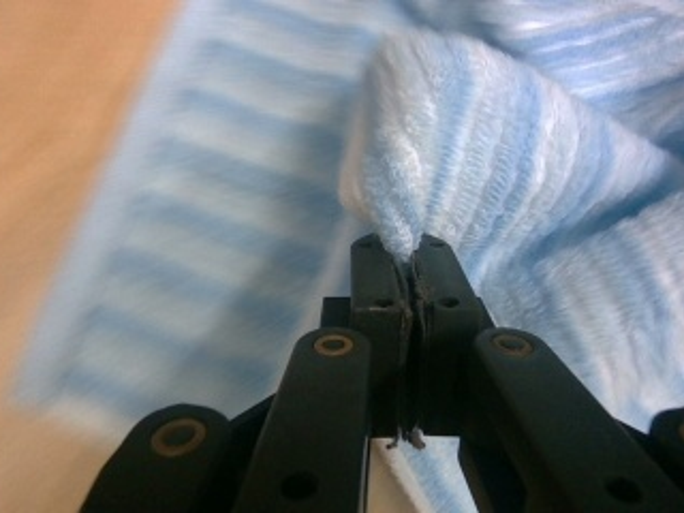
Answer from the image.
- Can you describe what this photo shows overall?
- A black robotic gripper is seen close up, pinching part of a soft blue and white striped cloth. The rest of the cloth is spread and bunched on a plain tan surface.
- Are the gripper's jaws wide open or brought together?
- The jaws are brought together.
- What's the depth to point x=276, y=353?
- Close to 5.7 in.
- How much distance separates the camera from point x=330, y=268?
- About 5.8 in from the camera.
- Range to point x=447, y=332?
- Depth: 3.1 in.
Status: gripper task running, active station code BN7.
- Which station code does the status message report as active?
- The active station code is BN7.
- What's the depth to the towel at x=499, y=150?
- Estimated at 5.3 in.
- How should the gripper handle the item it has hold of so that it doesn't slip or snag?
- Keep a firm pinch on the fabric and lift it slowly and smoothly.
